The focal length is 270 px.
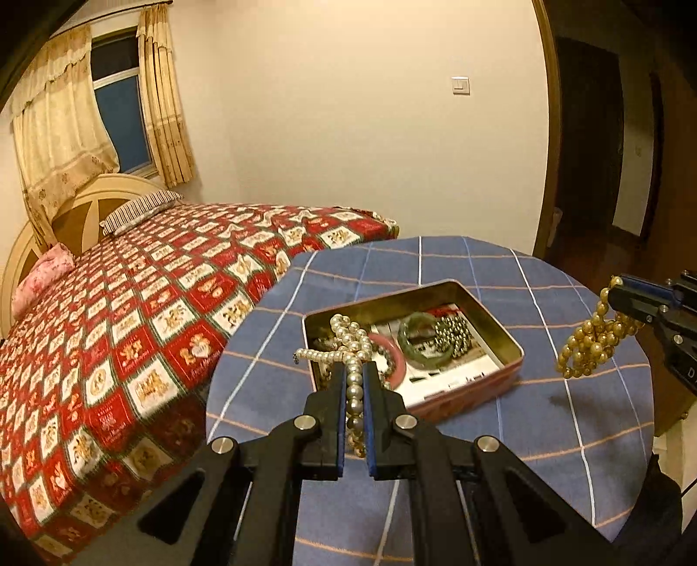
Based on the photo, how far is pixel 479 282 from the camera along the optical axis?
39.7 cm

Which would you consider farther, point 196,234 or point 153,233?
point 153,233

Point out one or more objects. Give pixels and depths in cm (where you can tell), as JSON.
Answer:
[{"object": "white pearl necklace", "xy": [349, 348]}, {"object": "red patterned cover", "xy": [131, 327], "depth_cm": 38.1}, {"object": "open pink tin", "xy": [510, 340], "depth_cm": 23.7}, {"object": "dark doorway", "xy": [610, 153]}]

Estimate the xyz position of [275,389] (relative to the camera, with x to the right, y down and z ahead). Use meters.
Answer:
(-0.084, 0.098, 0.275)

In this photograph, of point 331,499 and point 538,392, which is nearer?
point 331,499

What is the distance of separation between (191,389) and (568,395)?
48.7 centimetres

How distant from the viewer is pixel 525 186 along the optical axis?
105.3cm

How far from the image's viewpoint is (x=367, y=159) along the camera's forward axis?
148.1cm

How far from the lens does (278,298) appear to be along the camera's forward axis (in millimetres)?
404

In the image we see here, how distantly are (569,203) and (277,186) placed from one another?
7.677 feet

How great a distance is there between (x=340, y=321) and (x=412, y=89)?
147.7cm

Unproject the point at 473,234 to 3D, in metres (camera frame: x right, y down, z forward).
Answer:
(0.697, -0.375, 1.385)

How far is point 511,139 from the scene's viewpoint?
0.96 meters

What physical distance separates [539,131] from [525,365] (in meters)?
1.25

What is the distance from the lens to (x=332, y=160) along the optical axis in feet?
5.30

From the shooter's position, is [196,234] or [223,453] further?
[196,234]

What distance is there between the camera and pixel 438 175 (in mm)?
1304

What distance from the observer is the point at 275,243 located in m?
0.56
